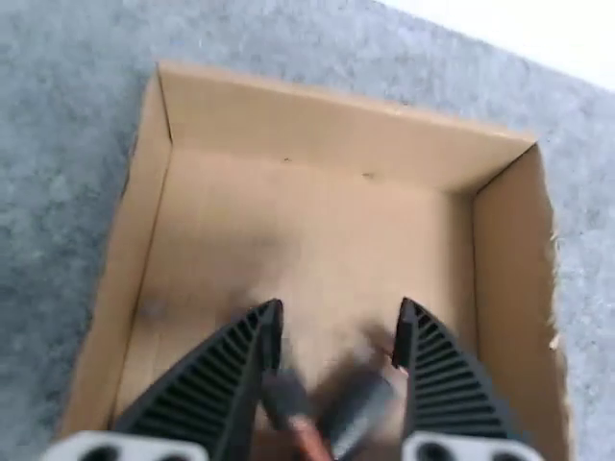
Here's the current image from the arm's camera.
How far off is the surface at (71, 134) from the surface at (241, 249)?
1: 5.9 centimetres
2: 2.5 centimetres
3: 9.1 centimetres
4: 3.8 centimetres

3

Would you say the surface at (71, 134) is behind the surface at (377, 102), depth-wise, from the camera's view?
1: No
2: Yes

2

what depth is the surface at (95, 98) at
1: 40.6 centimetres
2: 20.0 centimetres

2

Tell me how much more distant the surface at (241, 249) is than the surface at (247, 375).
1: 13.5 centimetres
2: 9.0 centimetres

2

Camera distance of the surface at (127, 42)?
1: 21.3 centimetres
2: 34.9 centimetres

1

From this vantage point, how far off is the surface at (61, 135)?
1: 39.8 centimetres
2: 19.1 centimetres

2

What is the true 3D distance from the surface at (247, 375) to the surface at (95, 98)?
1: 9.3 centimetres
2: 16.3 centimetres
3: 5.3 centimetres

2

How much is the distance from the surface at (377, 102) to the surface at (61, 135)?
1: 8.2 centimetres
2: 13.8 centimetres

2

